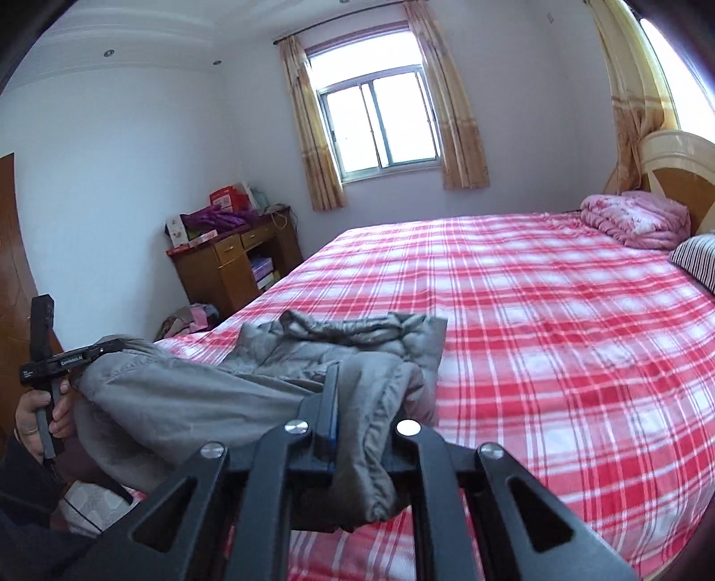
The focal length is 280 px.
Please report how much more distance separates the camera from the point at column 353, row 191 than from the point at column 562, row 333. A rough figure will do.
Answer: roughly 6 feet
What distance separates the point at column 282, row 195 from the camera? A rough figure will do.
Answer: roughly 8 feet
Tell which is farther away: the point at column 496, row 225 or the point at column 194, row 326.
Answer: the point at column 194, row 326
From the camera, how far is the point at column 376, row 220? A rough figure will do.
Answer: roughly 7 feet
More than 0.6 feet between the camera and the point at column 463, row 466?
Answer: no
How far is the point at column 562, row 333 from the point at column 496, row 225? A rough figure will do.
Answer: roughly 3 feet
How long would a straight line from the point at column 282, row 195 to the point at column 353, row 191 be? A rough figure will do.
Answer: roughly 2 feet
